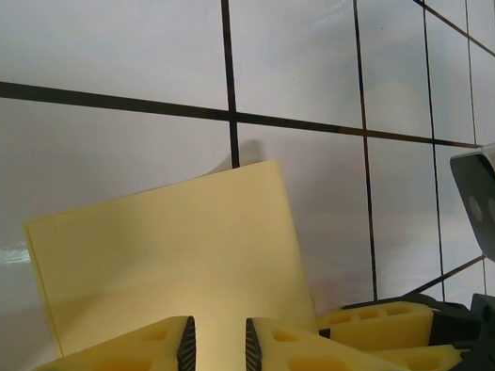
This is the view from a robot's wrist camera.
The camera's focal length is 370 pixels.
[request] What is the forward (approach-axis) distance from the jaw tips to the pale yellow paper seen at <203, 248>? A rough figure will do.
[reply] 4 cm
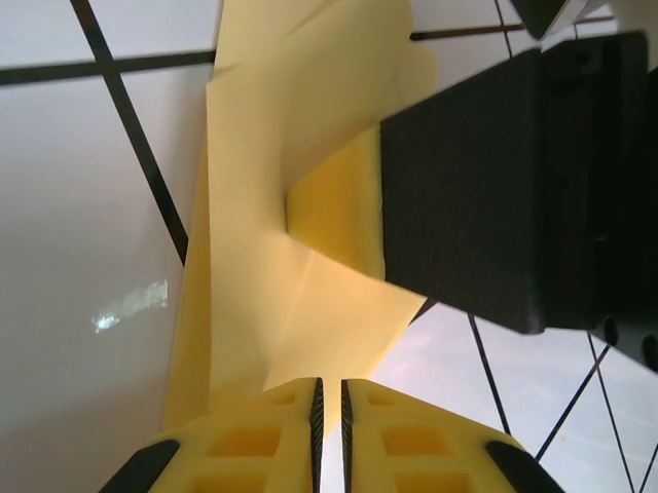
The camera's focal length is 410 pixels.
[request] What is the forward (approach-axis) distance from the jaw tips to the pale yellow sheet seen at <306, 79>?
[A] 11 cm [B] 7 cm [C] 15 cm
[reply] B
